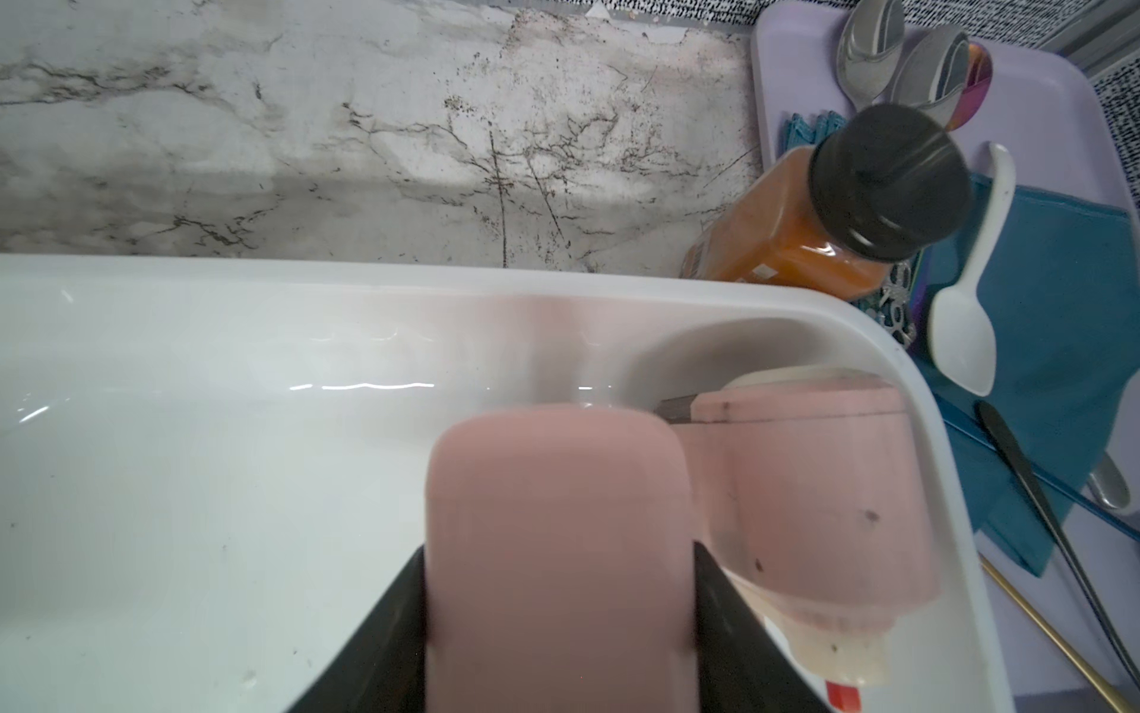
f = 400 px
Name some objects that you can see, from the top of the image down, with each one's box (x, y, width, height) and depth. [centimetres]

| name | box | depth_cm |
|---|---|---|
| metal spoon | [835, 0, 70, 112] | 25.1 |
| metal spoon | [891, 24, 79, 103] | 25.0 |
| metal spoon | [946, 42, 47, 89] | 26.2 |
| orange spice jar | [681, 105, 290, 195] | 12.0 |
| teal cloth napkin | [780, 111, 66, 44] | 24.2 |
| white plastic spoon | [928, 142, 88, 254] | 22.1 |
| white plastic bin | [0, 256, 1012, 457] | 16.2 |
| blue stick | [934, 395, 206, 147] | 21.6 |
| black stirring stick | [976, 400, 164, 288] | 21.1 |

